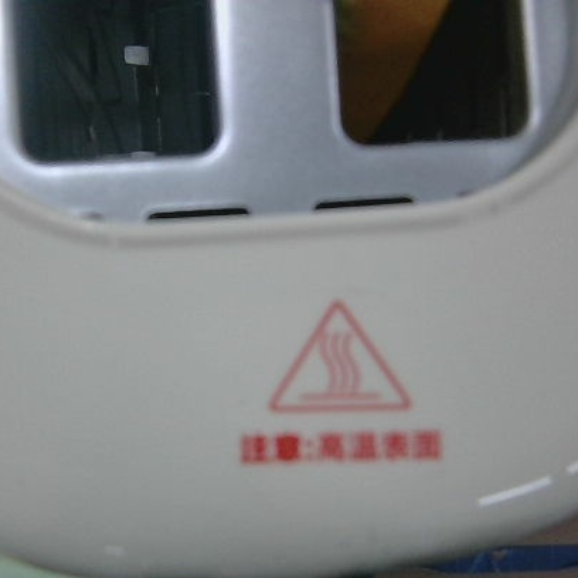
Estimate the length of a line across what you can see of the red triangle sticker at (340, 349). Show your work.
True span ≈ 1.4 cm
Edge pixels: (340, 302), (340, 411)
Span in pixels = 411 - 302 = 109 px
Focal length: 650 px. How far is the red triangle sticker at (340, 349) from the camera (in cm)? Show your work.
Distance = focal length * true span / span in pixels = 650 * 1.4 / 109 = 8.3 cm
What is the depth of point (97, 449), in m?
0.08
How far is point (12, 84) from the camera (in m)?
0.09
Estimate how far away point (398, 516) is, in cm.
8.4
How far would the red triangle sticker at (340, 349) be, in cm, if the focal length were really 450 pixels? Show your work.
Distance = focal length * true span / span in pixels = 450 * 1.4 / 109 = 5.8 cm
